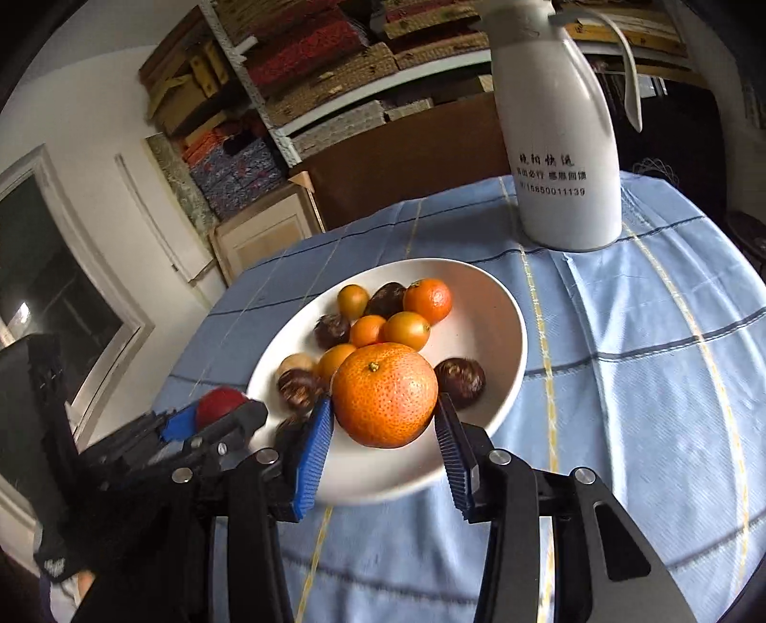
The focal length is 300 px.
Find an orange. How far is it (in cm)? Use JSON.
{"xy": [384, 386], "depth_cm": 11.5}
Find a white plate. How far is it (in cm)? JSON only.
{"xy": [485, 329], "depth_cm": 23.9}
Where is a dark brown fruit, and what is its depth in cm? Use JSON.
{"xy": [461, 377], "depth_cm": 19.5}
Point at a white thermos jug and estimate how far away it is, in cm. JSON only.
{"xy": [549, 98], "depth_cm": 18.3}
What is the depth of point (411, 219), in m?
0.490
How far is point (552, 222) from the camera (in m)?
0.274
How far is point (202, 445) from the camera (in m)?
0.111
